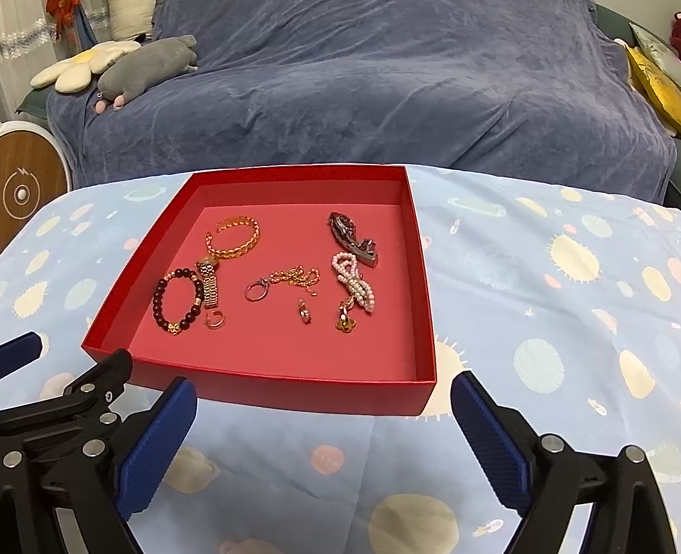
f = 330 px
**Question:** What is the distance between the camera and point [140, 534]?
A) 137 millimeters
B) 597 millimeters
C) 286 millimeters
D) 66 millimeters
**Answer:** A)

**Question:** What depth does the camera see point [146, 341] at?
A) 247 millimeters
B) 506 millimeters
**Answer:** A)

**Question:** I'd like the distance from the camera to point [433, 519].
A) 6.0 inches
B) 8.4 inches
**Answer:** A)

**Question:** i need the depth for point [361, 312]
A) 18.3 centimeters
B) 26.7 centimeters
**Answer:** B)

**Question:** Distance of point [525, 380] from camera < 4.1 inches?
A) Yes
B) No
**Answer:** B)

